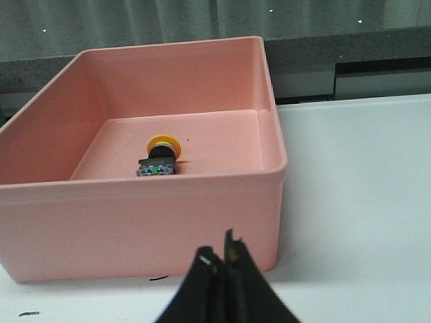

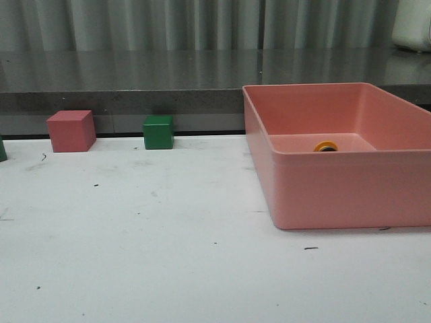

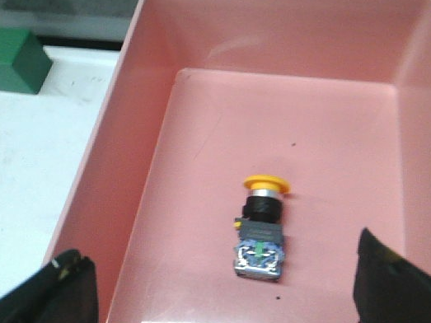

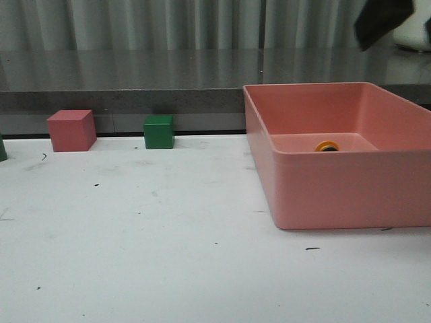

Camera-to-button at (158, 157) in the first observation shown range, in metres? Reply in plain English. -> 0.423 meters.
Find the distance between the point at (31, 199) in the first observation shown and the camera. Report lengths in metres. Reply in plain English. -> Roughly 0.278 meters from the viewpoint.
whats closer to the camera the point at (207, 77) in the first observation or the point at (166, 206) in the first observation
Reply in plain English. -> Should be the point at (166, 206) in the first observation.
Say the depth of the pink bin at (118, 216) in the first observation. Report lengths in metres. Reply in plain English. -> 0.285 meters from the camera.
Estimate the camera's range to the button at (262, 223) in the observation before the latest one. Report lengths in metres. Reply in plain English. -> It's 0.304 meters away.
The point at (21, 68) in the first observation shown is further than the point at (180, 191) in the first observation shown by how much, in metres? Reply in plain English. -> The gap is 0.295 meters.
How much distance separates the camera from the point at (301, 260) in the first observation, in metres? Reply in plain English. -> Roughly 0.329 meters from the viewpoint.
